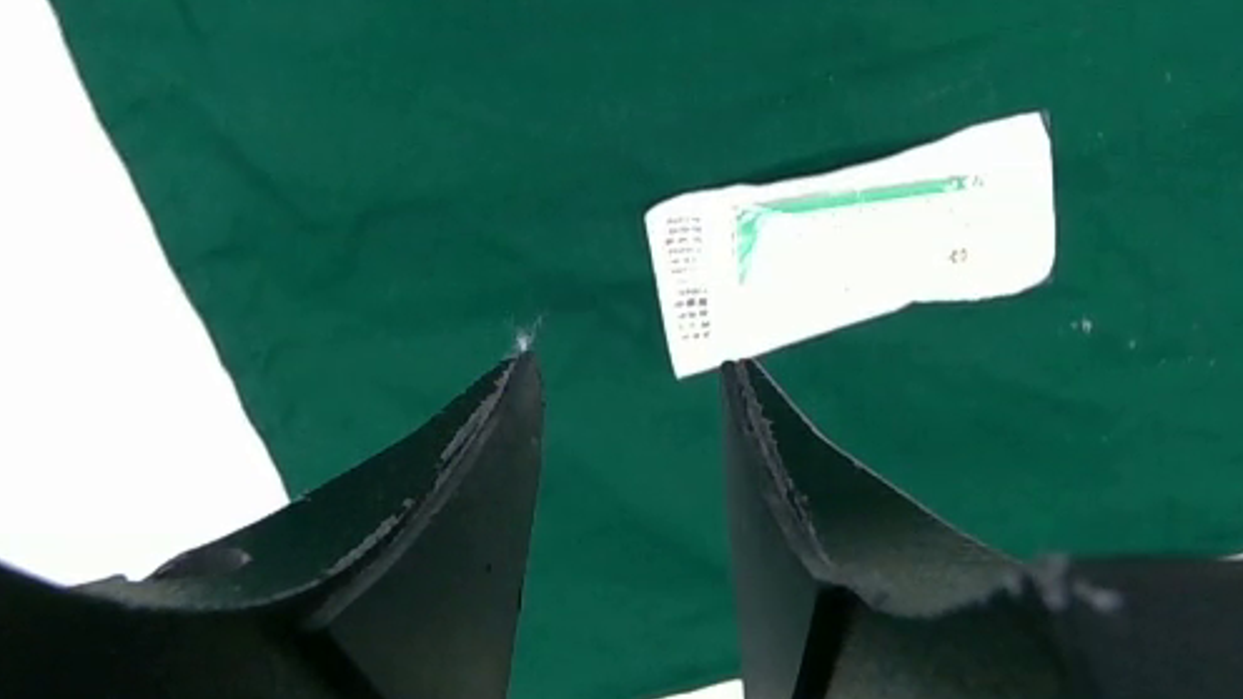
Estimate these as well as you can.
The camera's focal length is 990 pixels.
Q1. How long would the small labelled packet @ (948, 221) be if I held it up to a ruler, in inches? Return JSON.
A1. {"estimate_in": 5.1}

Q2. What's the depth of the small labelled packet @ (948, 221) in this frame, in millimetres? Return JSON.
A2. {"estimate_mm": 311}

